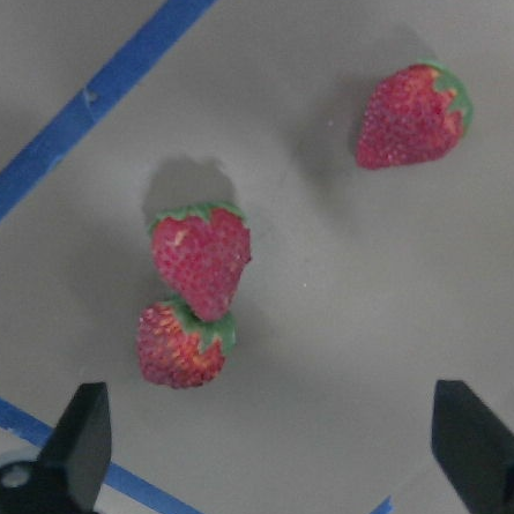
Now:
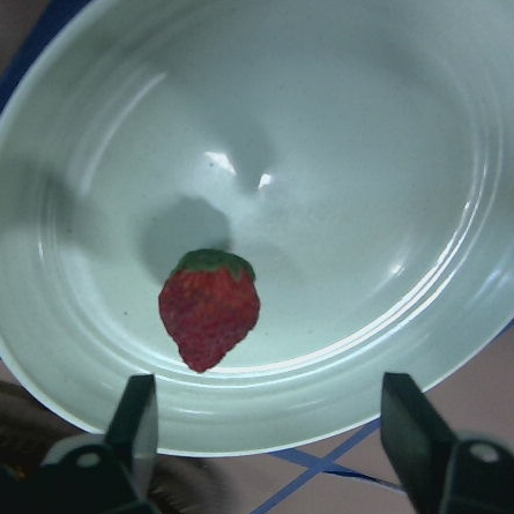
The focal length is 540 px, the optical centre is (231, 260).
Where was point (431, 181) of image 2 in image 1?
out of view
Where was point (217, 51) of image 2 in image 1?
out of view
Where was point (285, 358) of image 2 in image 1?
out of view
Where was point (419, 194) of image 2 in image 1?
out of view
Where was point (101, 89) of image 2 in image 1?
out of view
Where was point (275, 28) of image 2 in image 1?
out of view
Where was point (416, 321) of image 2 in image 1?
out of view
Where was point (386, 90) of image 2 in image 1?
out of view
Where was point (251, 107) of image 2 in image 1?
out of view
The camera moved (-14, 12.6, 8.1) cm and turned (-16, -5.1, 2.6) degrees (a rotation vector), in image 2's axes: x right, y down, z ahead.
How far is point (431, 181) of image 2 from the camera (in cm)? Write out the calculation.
Same point in image 1: out of view, so can't triangulate
Depth by eye ~ 18.5 cm
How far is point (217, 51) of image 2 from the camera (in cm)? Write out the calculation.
Same point in image 1: out of view, so can't triangulate
Depth by eye ~ 13.7 cm
